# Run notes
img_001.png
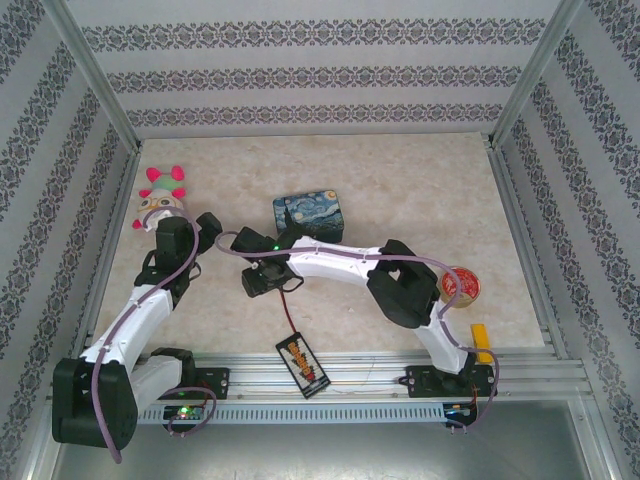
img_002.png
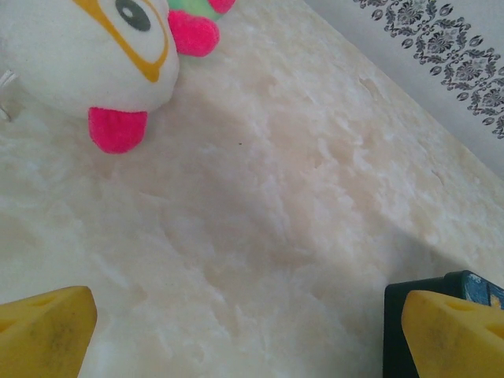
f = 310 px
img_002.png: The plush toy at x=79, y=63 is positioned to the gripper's left.
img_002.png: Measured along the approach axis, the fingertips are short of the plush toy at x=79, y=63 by 11.1 cm.
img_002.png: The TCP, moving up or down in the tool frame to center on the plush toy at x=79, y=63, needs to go 6.1 cm up.
